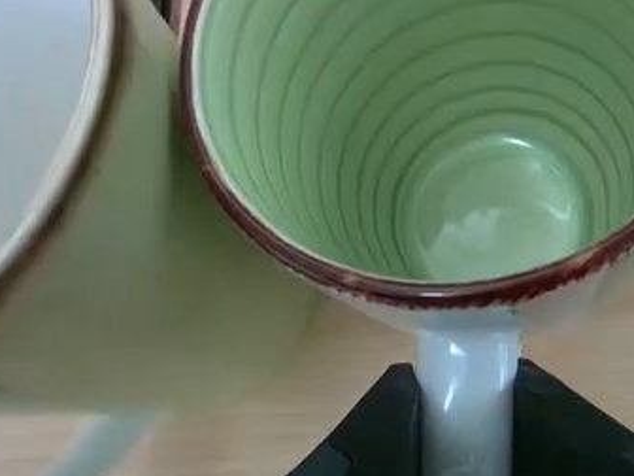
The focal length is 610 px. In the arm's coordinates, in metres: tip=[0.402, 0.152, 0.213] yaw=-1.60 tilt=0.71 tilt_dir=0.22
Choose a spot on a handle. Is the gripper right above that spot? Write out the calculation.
Handle: pixel (465, 356)
Spot straight below the gripper: (458, 391)
Gap right in the picture ≈ 0.003 m
Gap up in the picture ≈ 0.003 m
Picture right, in the arm's axes = (cos(yaw), sin(yaw)) = (cos(-1.60), sin(-1.60)) = (-0.029, -1.000)
Picture up, in the arm's axes = (-sin(yaw), cos(yaw)) = (1.000, -0.029)
Move = gap right × picture right + gap up × picture up = 0.003 × (-0.029, -1.000) + 0.003 × (1.000, -0.029) = (0.003, -0.003) m
Target = tip + move = (0.402, 0.152) + (0.003, -0.003) = (0.405, 0.149) m
Length of the move = √(0.003² + (-0.003)²) = 0.004 m
Lined up (within 0.02 m)? 0.004 < 0.02, so yes
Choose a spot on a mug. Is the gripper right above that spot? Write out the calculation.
Mug: pixel (29, 274)
Spot straight below the gripper: (458, 391)
Gap right in the picture ≈ -0.048 m
Gap up in the picture ≈ 0.009 m
Picture right, in the arm's axes = (cos(yaw), sin(yaw)) = (cos(-1.60), sin(-1.60)) = (-0.029, -1.000)
Picture up, in the arm's axes = (-sin(yaw), cos(yaw)) = (1.000, -0.029)
Move = gap right × picture right + gap up × picture up = -0.048 × (-0.029, -1.000) + 0.009 × (1.000, -0.029) = (0.010, 0.048) m
Target = tip + move = (0.402, 0.152) + (0.010, 0.048) = (0.412, 0.200) m
Length of the move = √(0.010² + 0.048²) = 0.049 m
Lined up (within 0.02 m)? 0.049 ≥ 0.02, so no
